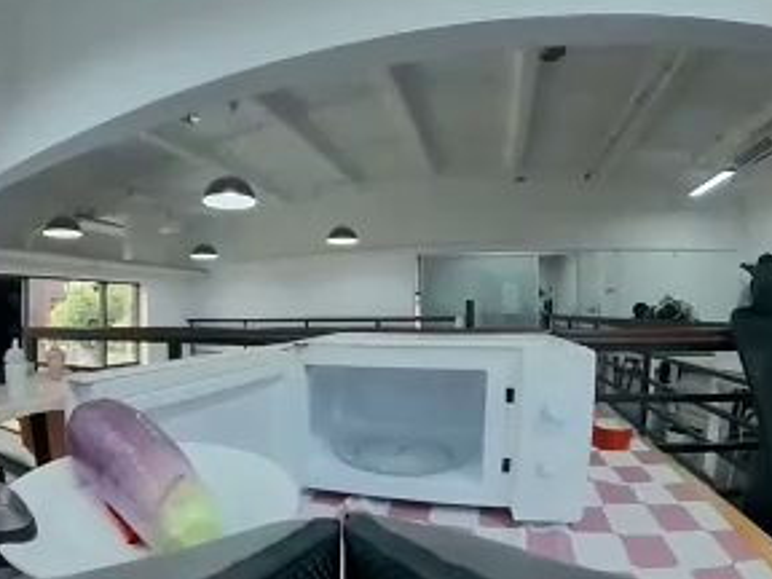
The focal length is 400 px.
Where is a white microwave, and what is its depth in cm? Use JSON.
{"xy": [502, 451], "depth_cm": 54.6}
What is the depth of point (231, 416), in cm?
47.4
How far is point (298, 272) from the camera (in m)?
6.345
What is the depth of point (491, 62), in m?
3.483
